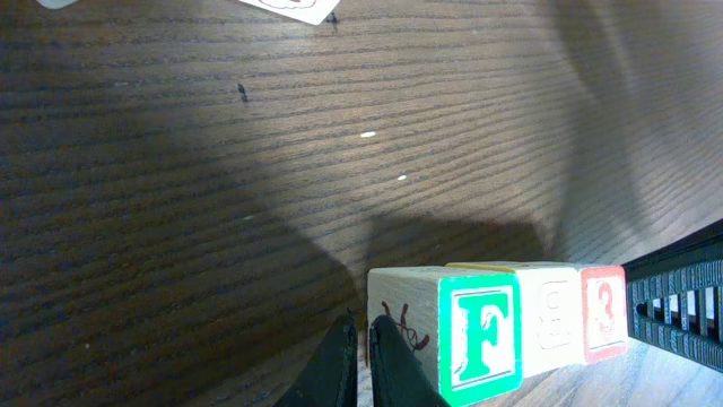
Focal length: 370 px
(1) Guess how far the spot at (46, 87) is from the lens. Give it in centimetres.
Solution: 7.4 cm
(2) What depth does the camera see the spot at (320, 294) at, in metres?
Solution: 0.102 m
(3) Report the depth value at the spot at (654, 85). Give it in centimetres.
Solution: 24.4 cm
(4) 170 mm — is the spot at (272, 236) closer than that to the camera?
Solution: yes
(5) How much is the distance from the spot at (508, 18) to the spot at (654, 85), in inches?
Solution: 6.1 in
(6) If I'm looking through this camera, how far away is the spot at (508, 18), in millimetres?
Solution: 161 mm
